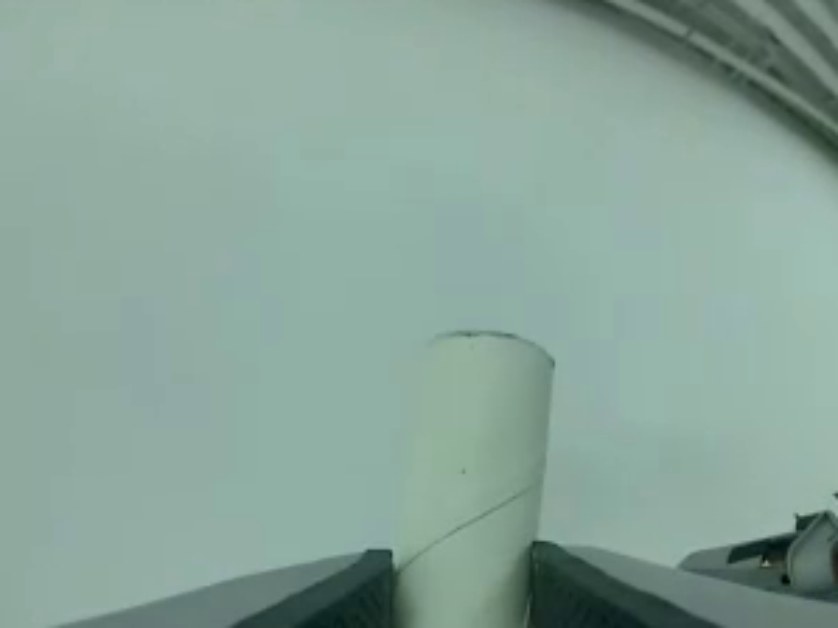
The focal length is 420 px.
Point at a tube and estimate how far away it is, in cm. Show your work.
Location: (477, 506)
Opposite edges: (402, 514), (536, 529)
Apparent size = √((536 - 402)² + (529 - 514)²) = 135 px
Physical size ≈ 3.9 cm
Depth = focal length × physical size / apparent size = 420 × 3.9 / 135 = 12.1 cm
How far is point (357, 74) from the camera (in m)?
0.579
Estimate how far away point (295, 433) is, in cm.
32.9
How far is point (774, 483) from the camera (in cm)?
49.8
